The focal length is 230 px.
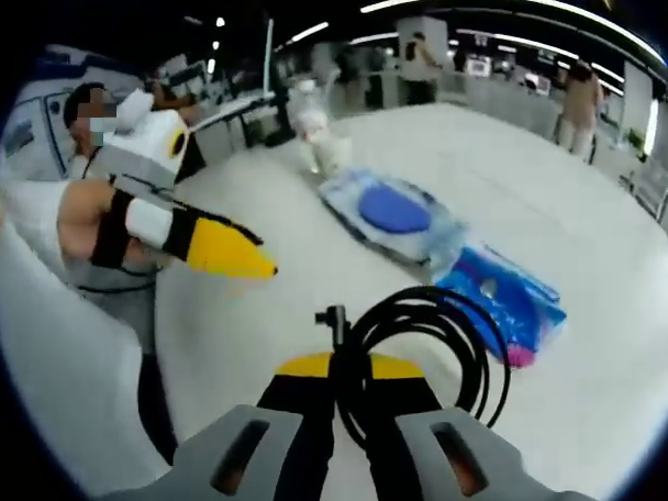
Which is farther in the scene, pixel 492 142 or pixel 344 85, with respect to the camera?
pixel 344 85

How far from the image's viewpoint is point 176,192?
524 mm

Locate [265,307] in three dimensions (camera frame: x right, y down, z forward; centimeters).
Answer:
(-7.3, 6.0, 23.4)

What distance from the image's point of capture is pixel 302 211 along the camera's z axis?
13.55 inches

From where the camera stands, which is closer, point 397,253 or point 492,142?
point 397,253

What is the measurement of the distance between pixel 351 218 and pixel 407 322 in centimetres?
19.3

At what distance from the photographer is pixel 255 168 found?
50.7 centimetres

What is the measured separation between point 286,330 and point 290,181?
29.7 centimetres

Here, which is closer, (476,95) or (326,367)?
(326,367)

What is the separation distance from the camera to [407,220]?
0.917 ft

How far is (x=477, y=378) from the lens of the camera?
0.10 meters

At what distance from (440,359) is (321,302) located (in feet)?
0.41

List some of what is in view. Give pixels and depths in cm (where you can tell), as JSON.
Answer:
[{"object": "coiled cable", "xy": [442, 321]}, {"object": "pouch", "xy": [502, 293], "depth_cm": 18.1}, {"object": "bottle", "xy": [310, 123], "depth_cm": 36.1}, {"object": "pack", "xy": [392, 216], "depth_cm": 28.8}, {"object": "bare table", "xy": [596, 211]}]

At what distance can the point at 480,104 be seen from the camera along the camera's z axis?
0.77 metres

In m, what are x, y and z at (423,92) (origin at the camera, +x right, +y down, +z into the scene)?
(1.219, -2.197, 2.519)

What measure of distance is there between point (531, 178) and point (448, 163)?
19.7cm

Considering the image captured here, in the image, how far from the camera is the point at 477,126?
587 mm

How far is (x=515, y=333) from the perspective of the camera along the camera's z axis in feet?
0.51
